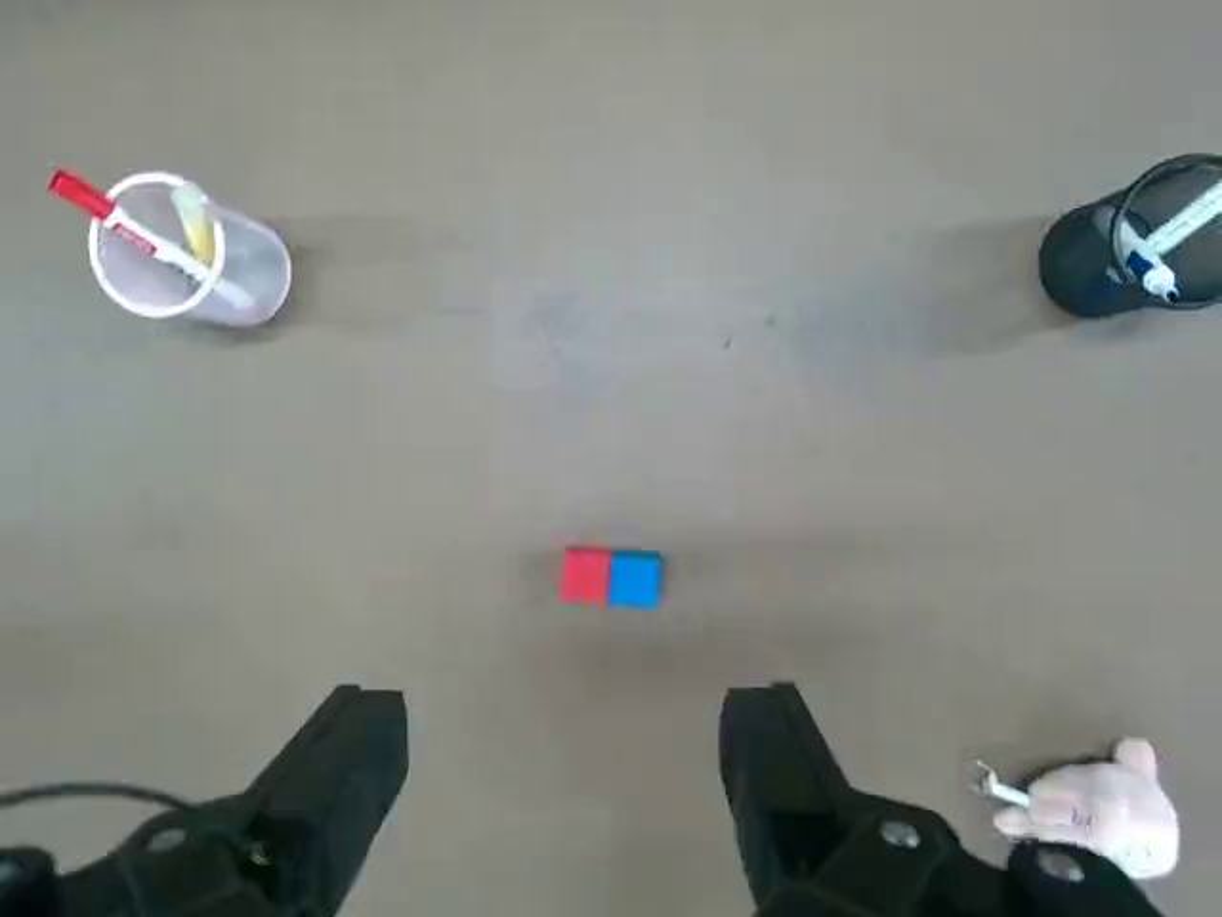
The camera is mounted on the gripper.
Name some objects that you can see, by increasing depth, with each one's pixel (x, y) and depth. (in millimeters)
1. red and white marker: [69, 186], 465 mm
2. yellow glue stick: [189, 201], 480 mm
3. pink plush toy: [1119, 810], 502 mm
4. white mesh pen holder: [157, 247], 503 mm
5. blue cube: [634, 575], 530 mm
6. red cube: [587, 572], 533 mm

